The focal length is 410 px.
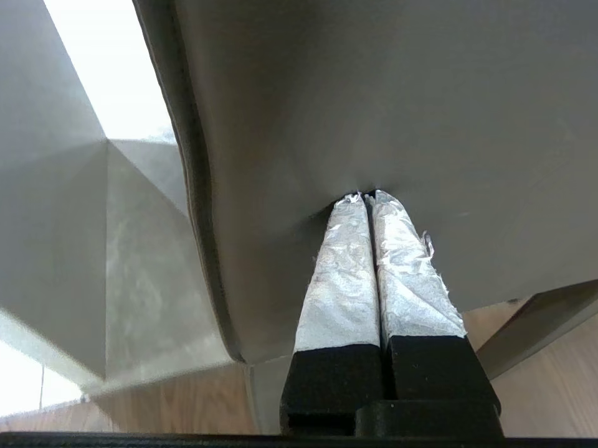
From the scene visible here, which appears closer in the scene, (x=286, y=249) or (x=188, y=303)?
(x=286, y=249)

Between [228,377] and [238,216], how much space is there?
2.259 feet

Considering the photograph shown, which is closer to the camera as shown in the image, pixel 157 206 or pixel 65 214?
pixel 65 214

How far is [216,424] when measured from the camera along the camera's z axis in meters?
0.71

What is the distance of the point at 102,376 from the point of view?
0.74m

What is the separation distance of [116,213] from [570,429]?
1046mm

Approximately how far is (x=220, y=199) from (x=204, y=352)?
2.330ft

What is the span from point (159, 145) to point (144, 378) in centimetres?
57.8

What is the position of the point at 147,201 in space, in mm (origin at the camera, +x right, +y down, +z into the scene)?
(-347, -51, 963)

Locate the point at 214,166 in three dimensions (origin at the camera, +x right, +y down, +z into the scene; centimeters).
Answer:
(-2.4, -1.7, 11.9)

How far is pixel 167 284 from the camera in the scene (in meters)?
0.85

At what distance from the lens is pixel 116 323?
2.619 feet

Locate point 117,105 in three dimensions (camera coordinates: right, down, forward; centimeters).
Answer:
(-48.4, -31.7, 112.3)

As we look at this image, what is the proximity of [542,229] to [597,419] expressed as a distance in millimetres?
835

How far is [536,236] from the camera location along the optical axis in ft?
0.64

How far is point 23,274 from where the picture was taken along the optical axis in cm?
54.9

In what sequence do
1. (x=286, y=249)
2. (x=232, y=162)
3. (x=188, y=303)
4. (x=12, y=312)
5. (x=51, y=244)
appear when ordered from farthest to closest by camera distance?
(x=188, y=303), (x=51, y=244), (x=12, y=312), (x=286, y=249), (x=232, y=162)

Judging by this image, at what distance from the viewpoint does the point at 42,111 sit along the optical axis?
0.70m

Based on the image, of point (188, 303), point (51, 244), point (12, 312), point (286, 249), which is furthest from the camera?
point (188, 303)

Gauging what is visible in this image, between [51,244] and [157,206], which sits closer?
[51,244]

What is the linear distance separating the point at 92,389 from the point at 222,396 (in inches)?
8.86

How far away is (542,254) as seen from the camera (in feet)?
0.70

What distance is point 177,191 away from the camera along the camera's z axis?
3.218 ft
